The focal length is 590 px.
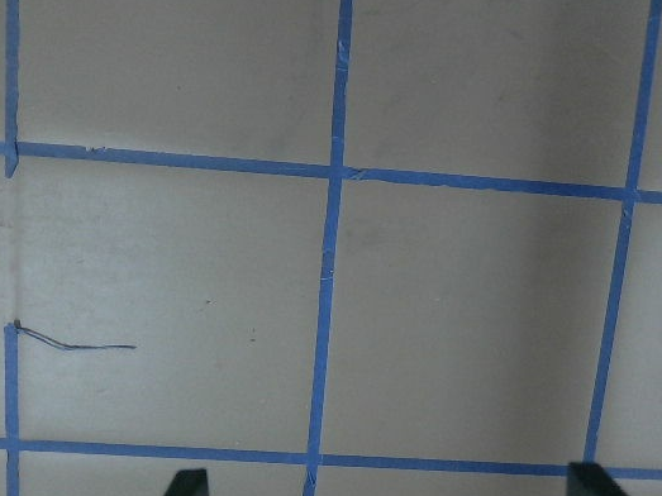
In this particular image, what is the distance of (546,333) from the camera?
1.605 feet

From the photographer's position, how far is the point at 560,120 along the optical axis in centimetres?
46.6

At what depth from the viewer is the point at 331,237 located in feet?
1.548

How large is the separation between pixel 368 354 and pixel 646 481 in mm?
277

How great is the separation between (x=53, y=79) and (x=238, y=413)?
11.72 inches

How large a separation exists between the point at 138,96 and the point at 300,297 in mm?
198

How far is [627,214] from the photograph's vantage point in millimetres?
478

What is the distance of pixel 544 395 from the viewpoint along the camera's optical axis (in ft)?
1.628

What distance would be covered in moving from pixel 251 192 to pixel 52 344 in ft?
0.661

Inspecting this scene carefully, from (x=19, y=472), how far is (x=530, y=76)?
526 millimetres

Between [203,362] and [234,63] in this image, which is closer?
[234,63]

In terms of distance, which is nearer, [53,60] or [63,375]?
[53,60]

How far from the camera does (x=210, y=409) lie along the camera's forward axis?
0.487m

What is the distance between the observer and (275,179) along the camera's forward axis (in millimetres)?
464

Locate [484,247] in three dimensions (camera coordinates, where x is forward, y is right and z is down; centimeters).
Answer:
(47.8, 12.5, 0.0)

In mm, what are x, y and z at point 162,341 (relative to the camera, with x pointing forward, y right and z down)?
(478, -136, 76)

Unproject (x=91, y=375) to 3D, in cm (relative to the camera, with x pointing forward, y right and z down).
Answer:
(47.9, -19.5, 10.4)

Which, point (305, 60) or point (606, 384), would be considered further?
point (606, 384)

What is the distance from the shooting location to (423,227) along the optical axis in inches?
18.64

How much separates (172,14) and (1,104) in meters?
0.146

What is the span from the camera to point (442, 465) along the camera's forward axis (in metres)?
0.501
